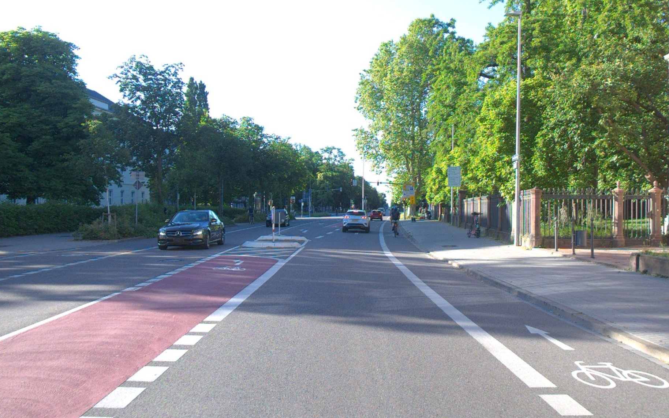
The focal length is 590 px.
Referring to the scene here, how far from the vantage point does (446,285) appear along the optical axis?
1174 cm

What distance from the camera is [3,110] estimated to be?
1634 inches

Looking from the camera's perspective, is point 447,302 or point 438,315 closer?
point 438,315

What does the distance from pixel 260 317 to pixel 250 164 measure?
153 feet

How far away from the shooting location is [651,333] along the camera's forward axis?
272 inches

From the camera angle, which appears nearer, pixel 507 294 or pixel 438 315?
pixel 438 315

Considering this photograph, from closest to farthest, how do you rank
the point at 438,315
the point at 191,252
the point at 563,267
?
the point at 438,315
the point at 563,267
the point at 191,252

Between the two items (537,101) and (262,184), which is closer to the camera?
(537,101)

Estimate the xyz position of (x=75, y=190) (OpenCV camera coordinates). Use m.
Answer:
(-17.16, -1.18, 39.18)

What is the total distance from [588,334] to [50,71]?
42.3 metres

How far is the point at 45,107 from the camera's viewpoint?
40796 millimetres

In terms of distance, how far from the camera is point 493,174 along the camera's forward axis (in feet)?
84.0

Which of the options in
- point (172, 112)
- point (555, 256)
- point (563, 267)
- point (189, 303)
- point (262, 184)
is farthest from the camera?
point (262, 184)

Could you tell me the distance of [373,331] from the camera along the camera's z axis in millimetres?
7284

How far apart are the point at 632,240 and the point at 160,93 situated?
27.5m

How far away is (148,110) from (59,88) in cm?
942

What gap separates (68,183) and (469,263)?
3177 cm

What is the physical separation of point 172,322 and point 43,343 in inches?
63.9

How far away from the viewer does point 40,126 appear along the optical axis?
39.5 metres

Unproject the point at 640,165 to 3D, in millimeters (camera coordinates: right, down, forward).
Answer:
(11235, -1529, 21637)

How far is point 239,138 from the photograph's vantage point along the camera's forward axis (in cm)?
5705

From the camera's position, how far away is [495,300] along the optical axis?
9958 mm

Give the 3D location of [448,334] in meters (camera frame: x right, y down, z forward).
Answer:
(1.38, 1.44, 7.15)
